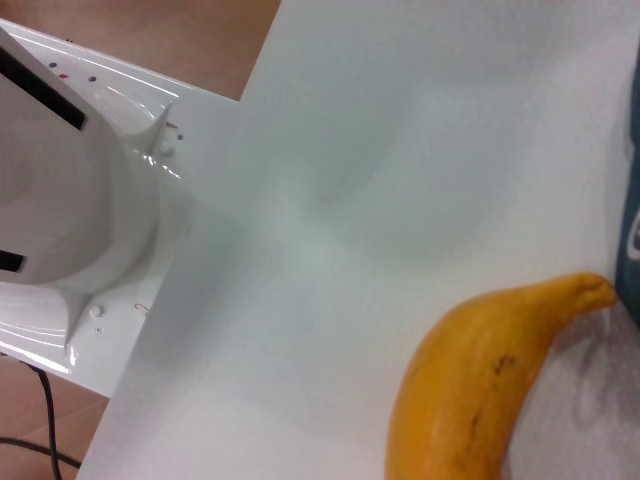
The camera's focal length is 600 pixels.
Operator: the depth at pixel (x=517, y=304)? [mm] Format: JSON
Robot: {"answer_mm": 195}
Operator: Camera distance of pixel (x=368, y=197)? [mm] Format: JSON
Robot: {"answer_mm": 233}
Operator: What's the straight distance from pixel (x=251, y=171) over to pixel (x=519, y=328)? [mm] Format: JSON
Robot: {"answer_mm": 116}
Operator: how far away is pixel (x=608, y=27) from the camera in this shot
[mm] Format: JSON
Robot: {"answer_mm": 237}
Operator: distance pixel (x=517, y=304) and pixel (x=217, y=189)
[mm] Format: JSON
Robot: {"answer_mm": 120}
Operator: Would you say pixel (x=217, y=189) lies more than 100 mm from where the camera is? Format: JSON
Robot: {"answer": true}
